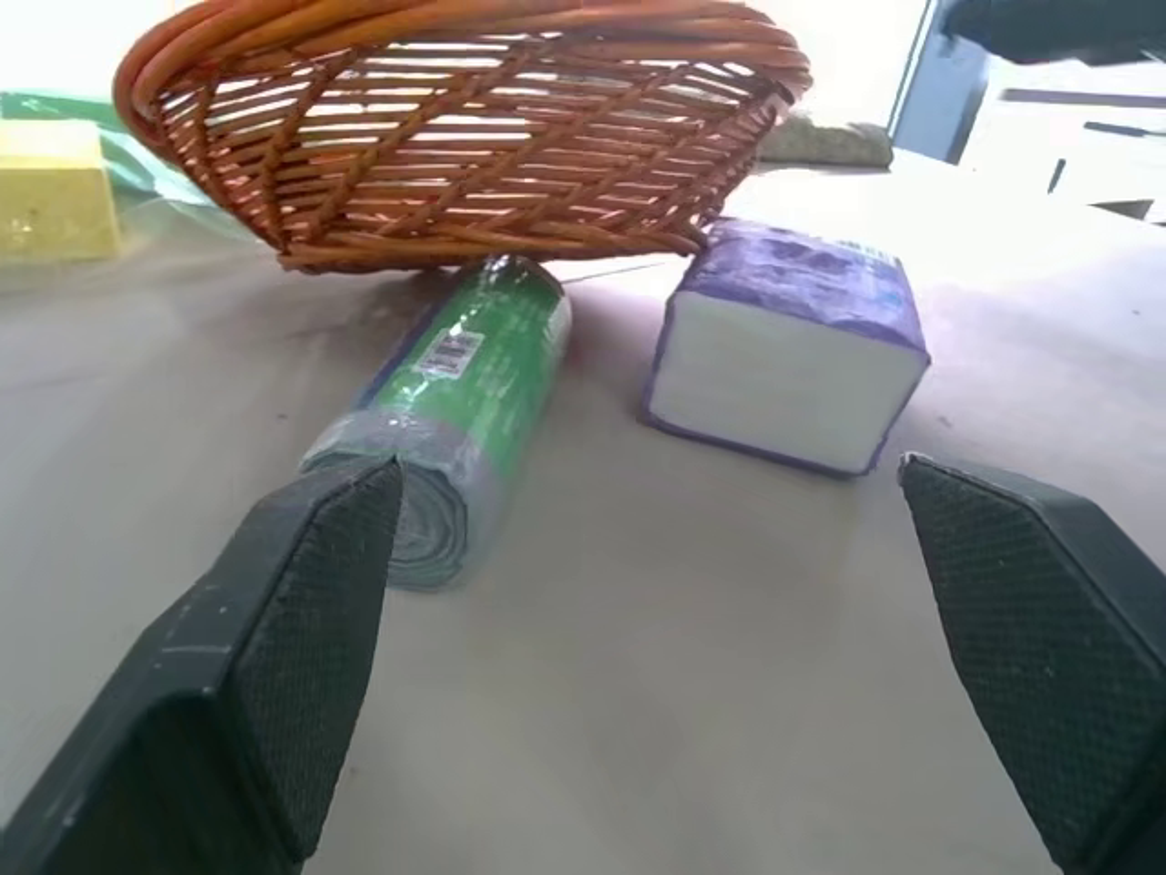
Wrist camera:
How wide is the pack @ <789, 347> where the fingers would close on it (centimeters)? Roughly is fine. around 9cm
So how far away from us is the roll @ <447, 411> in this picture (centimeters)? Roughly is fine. around 18cm
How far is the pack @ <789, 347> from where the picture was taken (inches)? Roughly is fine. around 10in
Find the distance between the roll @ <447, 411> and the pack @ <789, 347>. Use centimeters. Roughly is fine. around 12cm
